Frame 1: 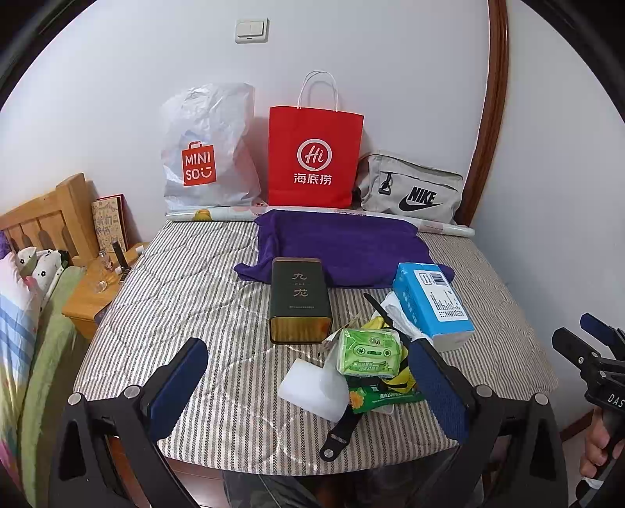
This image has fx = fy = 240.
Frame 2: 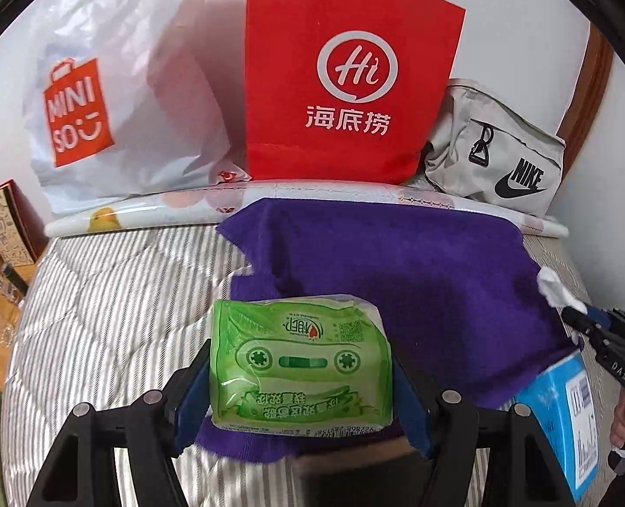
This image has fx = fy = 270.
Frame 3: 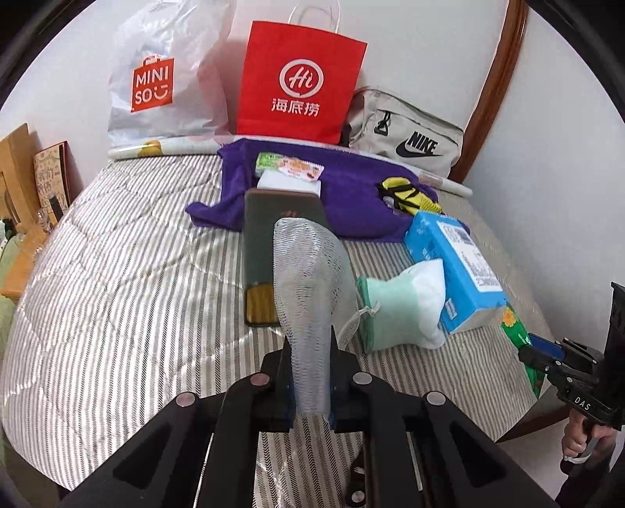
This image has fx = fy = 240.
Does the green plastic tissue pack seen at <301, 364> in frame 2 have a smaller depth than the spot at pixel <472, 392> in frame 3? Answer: yes
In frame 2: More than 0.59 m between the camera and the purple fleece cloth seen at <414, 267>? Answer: no
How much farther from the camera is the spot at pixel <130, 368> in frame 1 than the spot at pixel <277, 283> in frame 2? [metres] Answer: 0.066
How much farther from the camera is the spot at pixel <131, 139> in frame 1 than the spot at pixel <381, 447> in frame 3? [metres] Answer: 0.481
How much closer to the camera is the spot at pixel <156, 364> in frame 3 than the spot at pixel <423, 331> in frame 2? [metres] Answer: 0.062
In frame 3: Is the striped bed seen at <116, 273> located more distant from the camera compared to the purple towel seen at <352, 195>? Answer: no
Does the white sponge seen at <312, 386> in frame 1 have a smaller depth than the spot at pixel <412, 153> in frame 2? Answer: yes
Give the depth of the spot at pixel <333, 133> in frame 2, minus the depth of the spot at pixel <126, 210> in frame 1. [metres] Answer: -0.397
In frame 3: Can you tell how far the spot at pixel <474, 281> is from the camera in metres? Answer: 0.219
